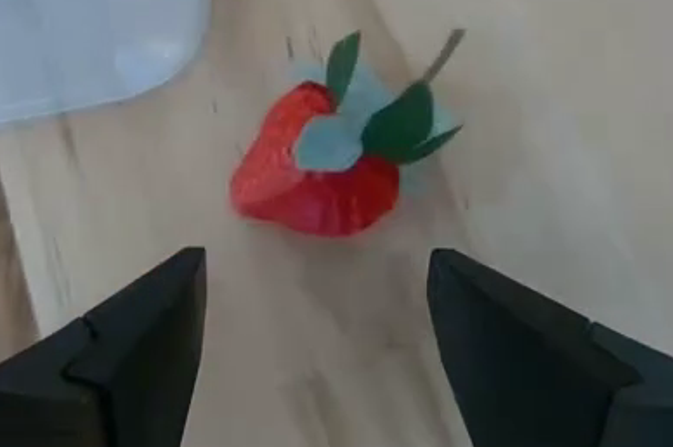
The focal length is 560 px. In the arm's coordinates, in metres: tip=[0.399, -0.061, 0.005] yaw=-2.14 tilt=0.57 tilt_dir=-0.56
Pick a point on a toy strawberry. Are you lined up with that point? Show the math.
Toy strawberry: pixel (318, 174)
Going straight down, the gripper lands at: (327, 280)
Offset right in the image ≈ -0.003 m
Offset up in the image ≈ 0.017 m
Image right, in the arm's axes = (cos(yaw), sin(yaw)) = (cos(-2.14), sin(-2.14)) = (-0.539, -0.842)
Image up, in the arm's axes = (-sin(yaw), cos(yaw)) = (0.842, -0.539)
Move = offset right * image right + offset up * image up = -0.003 * (-0.539, -0.842) + 0.017 * (0.842, -0.539) = (0.016, -0.007) m
Goal = tip + move = (0.399, -0.061) + (0.016, -0.007) = (0.415, -0.068) m
Length of the move = sqrt(0.016^2 + (-0.007)^2) = 0.017 m
Lined up (within 0.02 m)? 0.017 < 0.02, so yes
